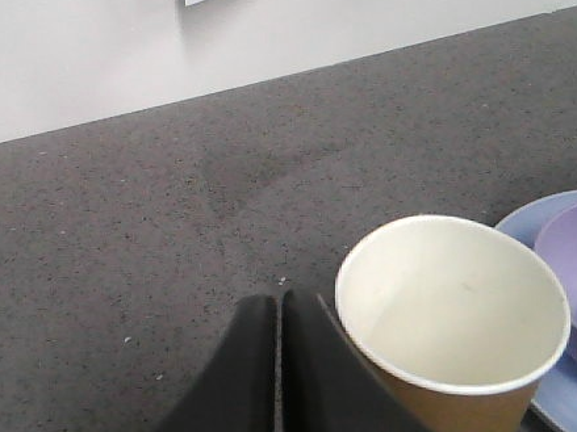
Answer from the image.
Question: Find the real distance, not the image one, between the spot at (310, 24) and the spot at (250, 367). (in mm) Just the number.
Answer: 609

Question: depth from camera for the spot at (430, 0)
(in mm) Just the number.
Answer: 695

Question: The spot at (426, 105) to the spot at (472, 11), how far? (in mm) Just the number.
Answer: 182

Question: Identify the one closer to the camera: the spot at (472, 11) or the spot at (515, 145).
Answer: spot at (515, 145)

